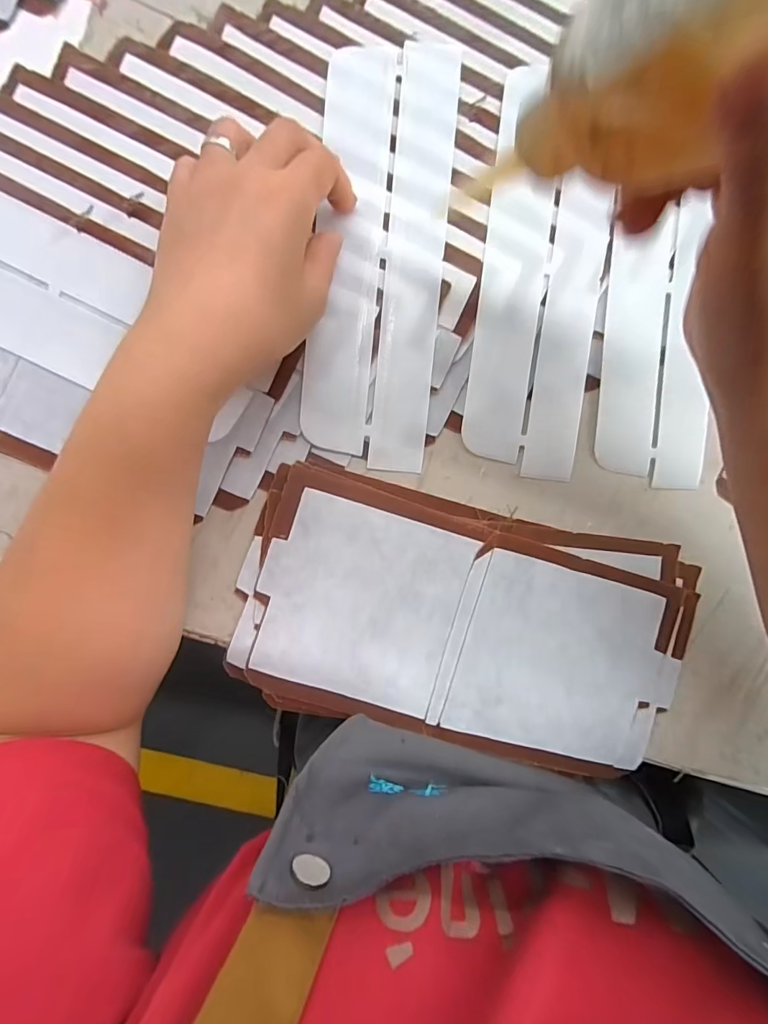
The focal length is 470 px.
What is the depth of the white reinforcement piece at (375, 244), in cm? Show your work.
Edge pixels: (411, 43), (375, 470)
Physical size ≈ 23.0 cm
Size in the image = √((411 − 375)² + (470 − 43)²) = 429 px
Distance = focal length × physical size ÷ size in the image = 470 × 23.0 ÷ 429 = 25.2 cm
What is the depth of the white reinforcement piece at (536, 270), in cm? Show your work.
Edge pixels: (544, 64), (496, 459)
Physical size ≈ 22.3 cm
Size in the image = √((544 − 496)² + (459 − 64)²) = 398 px
Distance = focal length × physical size ÷ size in the image = 470 × 22.3 ÷ 398 = 26.3 cm
